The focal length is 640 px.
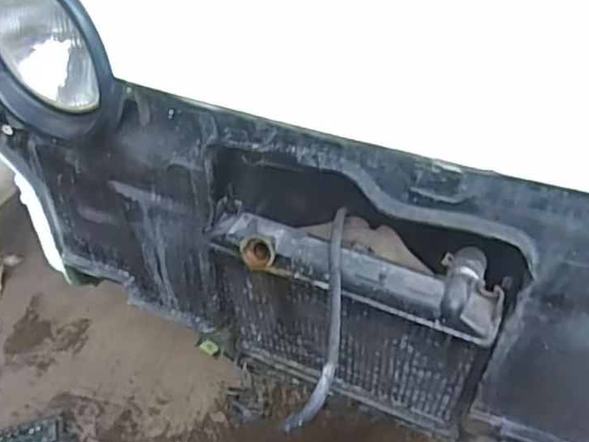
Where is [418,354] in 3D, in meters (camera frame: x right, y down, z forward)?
(0.152, 0.166, 0.809)

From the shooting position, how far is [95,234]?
1006mm

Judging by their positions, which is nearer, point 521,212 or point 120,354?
point 521,212

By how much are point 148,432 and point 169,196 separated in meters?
0.88

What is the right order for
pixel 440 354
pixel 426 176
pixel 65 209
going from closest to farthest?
pixel 426 176
pixel 440 354
pixel 65 209

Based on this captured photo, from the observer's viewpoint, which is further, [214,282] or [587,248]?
[214,282]

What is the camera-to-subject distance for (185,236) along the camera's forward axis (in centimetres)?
84.2

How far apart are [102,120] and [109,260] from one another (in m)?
0.35

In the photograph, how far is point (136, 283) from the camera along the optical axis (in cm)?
99.4

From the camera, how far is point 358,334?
83.7 cm

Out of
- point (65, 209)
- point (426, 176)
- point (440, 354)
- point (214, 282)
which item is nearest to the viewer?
point (426, 176)

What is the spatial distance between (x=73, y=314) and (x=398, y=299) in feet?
4.08

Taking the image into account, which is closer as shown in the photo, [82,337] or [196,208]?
[196,208]

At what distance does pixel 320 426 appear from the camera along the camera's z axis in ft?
4.83

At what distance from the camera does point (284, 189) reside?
97.5cm

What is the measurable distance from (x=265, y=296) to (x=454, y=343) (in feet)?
0.83

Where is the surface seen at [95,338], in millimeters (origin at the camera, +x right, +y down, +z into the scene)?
(-530, 313, 1663)

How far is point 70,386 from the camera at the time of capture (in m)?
1.57

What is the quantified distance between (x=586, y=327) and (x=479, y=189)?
0.21 meters

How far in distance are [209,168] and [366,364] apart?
35.5 centimetres

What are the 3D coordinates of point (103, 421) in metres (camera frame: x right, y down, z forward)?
(-0.467, 0.489, 1.515)

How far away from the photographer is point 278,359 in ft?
3.26

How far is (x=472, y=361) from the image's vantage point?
767 mm
